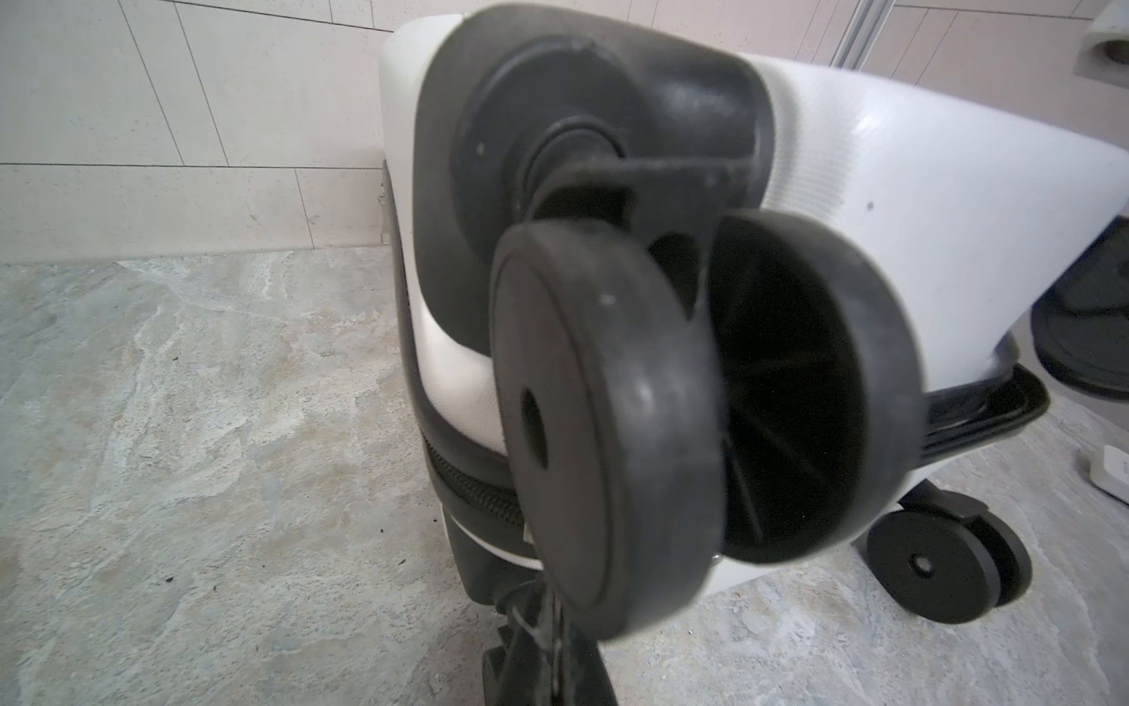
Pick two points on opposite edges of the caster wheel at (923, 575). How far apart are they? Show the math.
Real size ≈ 5.9 cm
Edge pixels: (895, 600), (972, 532)
Size in the image = √((972 - 895)² + (600 - 532)²) = 103 px
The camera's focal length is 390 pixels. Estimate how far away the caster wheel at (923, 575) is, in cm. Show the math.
Distance from the camera = focal length × real size / size in the image = 390 × 5.9 / 103 = 22.3 cm
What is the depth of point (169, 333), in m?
0.326
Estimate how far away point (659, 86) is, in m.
0.068
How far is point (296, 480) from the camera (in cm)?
24.6
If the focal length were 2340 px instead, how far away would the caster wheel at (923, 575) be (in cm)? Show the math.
Distance from the camera = focal length × real size / size in the image = 2340 × 5.9 / 103 = 134.0 cm
